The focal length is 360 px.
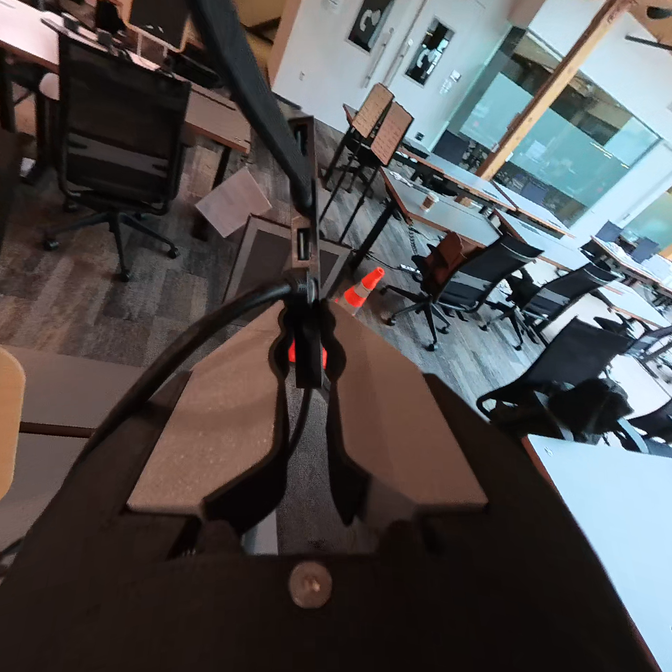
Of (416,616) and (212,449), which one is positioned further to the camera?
(212,449)

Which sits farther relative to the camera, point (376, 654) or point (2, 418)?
point (2, 418)

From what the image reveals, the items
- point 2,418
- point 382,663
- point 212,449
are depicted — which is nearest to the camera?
point 382,663

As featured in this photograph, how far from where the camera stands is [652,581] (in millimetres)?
1180

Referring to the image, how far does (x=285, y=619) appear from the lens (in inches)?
1.81

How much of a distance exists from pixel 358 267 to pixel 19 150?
300.4 cm

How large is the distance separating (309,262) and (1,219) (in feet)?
1.44

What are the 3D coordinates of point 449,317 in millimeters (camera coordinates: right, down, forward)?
(1050, -175, 3485)

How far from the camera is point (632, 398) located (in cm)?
424.8

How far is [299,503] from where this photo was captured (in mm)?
1538

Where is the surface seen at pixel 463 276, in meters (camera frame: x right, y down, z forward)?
(0.887, -0.417, 2.631)

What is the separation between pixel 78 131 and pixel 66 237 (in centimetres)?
68.5

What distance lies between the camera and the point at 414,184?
3111 mm

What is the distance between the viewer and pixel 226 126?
2072 mm

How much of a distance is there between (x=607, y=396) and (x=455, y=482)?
1824 mm

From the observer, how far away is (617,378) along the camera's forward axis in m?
4.48

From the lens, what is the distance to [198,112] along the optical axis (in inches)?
79.51

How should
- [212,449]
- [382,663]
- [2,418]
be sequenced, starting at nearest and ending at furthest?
[382,663] → [212,449] → [2,418]

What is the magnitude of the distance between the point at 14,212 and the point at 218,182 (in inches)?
46.22

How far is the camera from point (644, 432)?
2541 mm

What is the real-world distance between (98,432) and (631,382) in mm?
5760

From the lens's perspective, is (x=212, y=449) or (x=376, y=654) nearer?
(x=376, y=654)

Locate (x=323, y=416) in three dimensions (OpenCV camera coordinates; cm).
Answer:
(-7.8, 43.2, 191.7)
